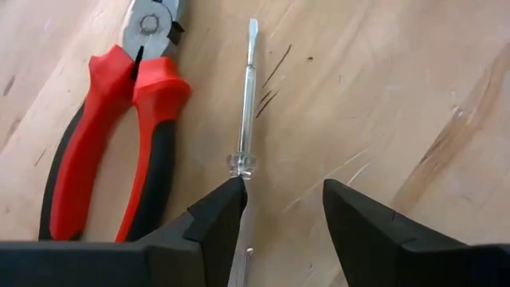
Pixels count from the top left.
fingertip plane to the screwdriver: 0.9 centimeters.
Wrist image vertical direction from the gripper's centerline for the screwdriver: Up.
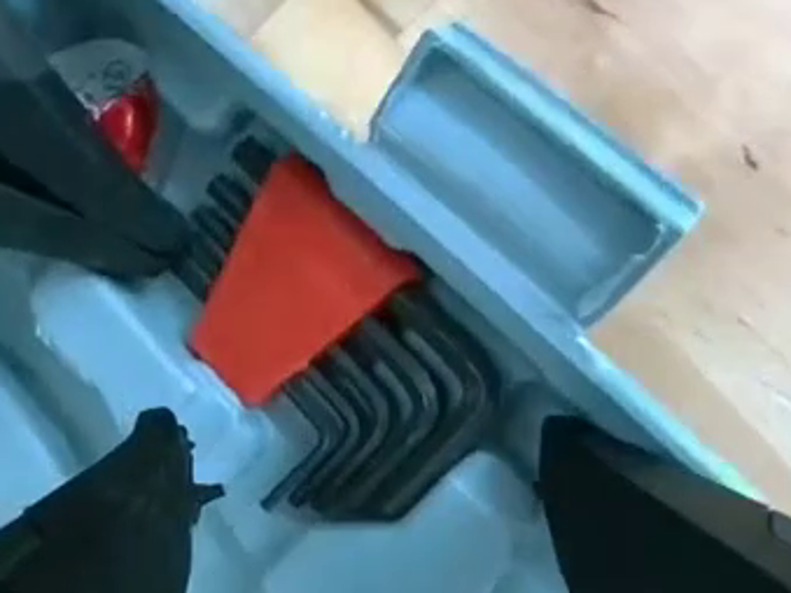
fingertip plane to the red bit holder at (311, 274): 2.3 centimeters.
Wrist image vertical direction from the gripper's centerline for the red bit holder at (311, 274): Up.
